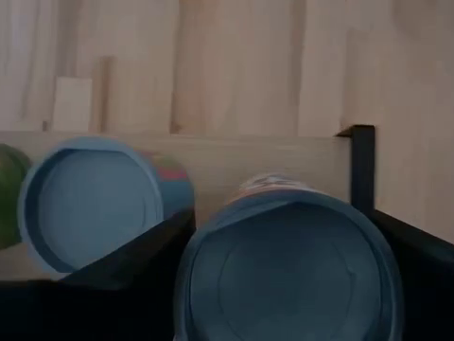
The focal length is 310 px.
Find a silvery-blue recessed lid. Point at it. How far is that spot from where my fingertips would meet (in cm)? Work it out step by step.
Where the fingertips would meet: at (284, 226), depth ≈ 11.0 cm
Silvery-blue recessed lid: at (91, 198), depth ≈ 13.6 cm
Forward = object depth - fingertip depth = 13.6 - 11.0 = 2.6 cm
Right of the fingertips ≈ -8.4 cm
Down from the fingertips ≈ -0.8 cm
Total distance = sqrt(forward^2 + right^2 + down^2) = sqrt(2.6^2 + (-8.4)^2 + (-0.8)^2) = 8.8 cm
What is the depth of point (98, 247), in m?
0.135
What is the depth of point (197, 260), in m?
0.100
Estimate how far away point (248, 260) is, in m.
0.104
